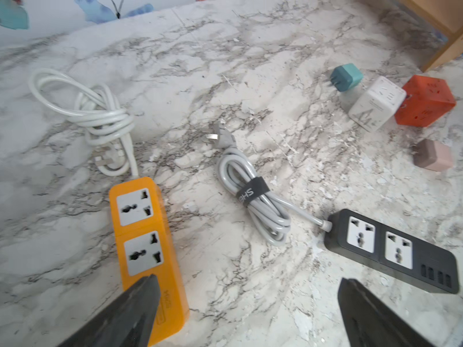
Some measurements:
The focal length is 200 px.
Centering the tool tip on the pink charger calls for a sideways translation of 30 centimetres right.
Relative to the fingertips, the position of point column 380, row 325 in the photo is lower.
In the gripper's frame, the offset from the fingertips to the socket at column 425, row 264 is 22 centimetres right, 11 centimetres down and 11 centimetres forward.
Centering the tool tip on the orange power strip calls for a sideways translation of 12 centimetres left.
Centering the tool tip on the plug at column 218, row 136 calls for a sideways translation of 4 centimetres left.
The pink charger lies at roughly 32 centimetres from the camera.
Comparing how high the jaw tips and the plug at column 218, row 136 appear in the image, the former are lower.
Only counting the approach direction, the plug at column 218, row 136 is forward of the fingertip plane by 22 centimetres.
